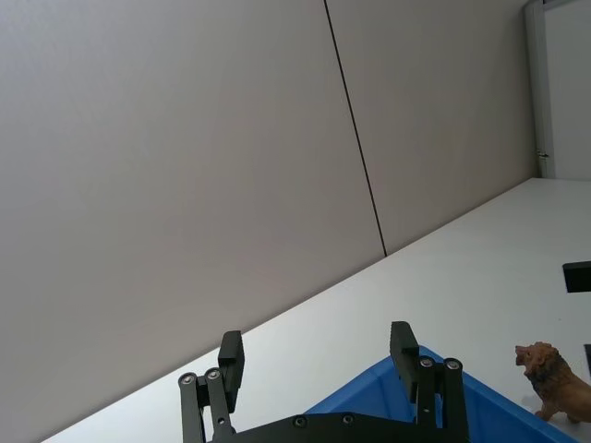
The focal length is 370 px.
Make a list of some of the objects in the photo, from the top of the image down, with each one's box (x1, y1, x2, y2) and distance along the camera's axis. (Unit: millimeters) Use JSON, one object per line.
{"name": "black plastic part", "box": [390, 321, 419, 403], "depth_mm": 141}
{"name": "brown lion figurine", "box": [515, 341, 591, 423], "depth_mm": 272}
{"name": "blue plastic bin", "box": [307, 347, 575, 443], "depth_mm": 294}

